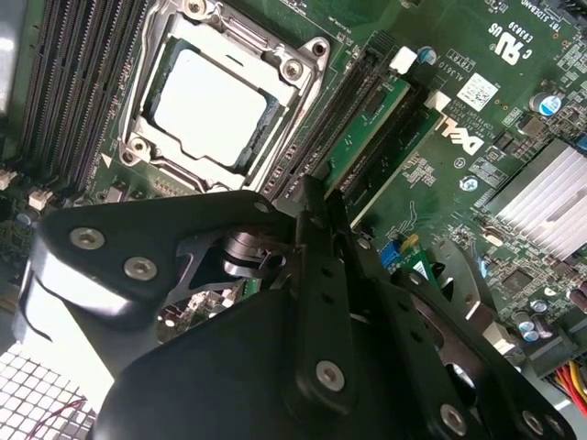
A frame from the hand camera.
Prompt: Taking the top-left corner as the origin, which would have the minimum y pixel coordinate, the finned heatsink at pixel (543,203) or the white sticker at pixel (478,92)?
Response: The white sticker

Prompt: Trimming a strip off just one side edge, which side, right or left, would you crop to cut out the white sticker at pixel (478,92) but keep the CPU socket at pixel (223,92)?
Response: Right

Prompt: Which way, rightward or leftward in the camera's view, must the CPU socket at pixel (223,92) be slid to knock into the finned heatsink at pixel (543,203)?
Response: Rightward

Prompt: Which has less clearance from the photo's bottom edge, the finned heatsink at pixel (543,203) or the CPU socket at pixel (223,92)?
Response: The finned heatsink

